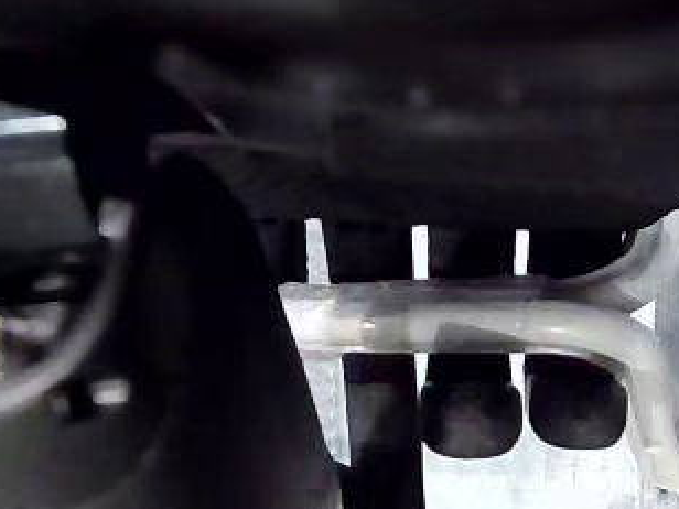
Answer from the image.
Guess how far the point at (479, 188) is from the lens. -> 6.4 centimeters.
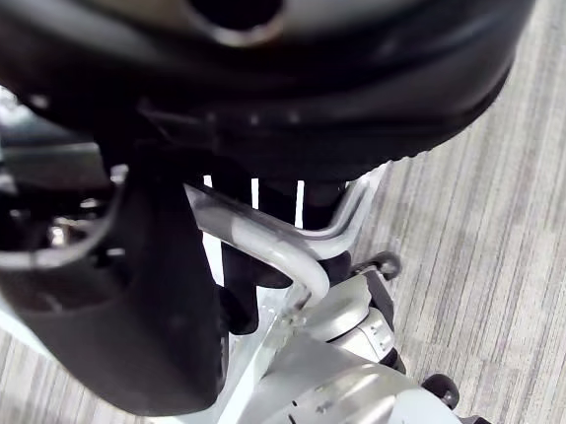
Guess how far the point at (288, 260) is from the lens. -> 8.2 centimeters.
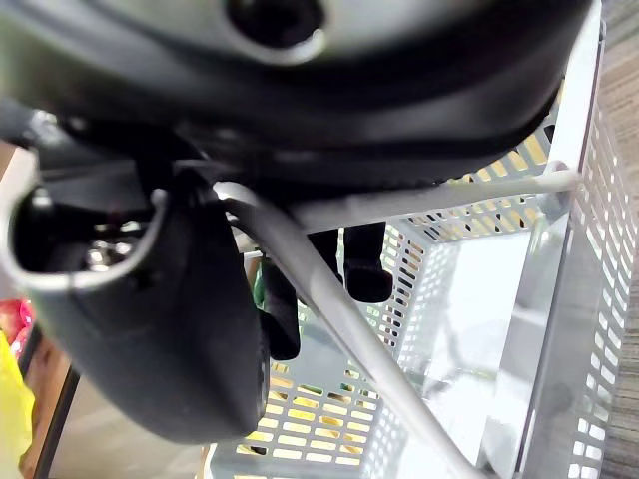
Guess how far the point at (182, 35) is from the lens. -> 3.6 centimeters.
